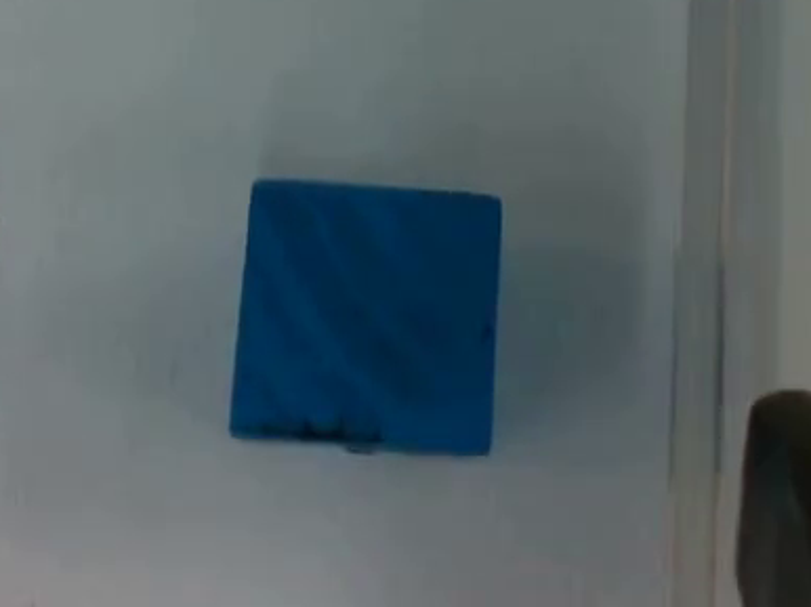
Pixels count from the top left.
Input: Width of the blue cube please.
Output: ~4.8 centimetres
